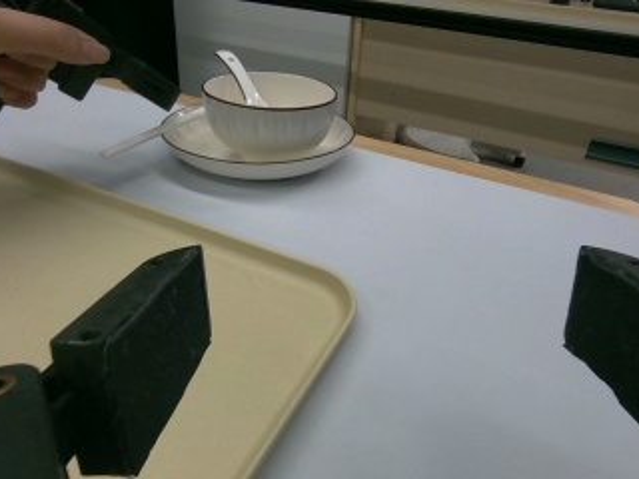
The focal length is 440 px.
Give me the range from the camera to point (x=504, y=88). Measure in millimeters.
Estimated at 1256 mm.
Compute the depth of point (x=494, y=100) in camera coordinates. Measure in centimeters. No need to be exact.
Around 129 cm.
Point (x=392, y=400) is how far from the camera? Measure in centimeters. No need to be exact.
It's 20 cm away.
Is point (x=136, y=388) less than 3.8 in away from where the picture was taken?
yes
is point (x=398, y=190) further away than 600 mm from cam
no
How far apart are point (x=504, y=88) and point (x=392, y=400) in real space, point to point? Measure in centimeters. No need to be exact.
The distance is about 129 cm.
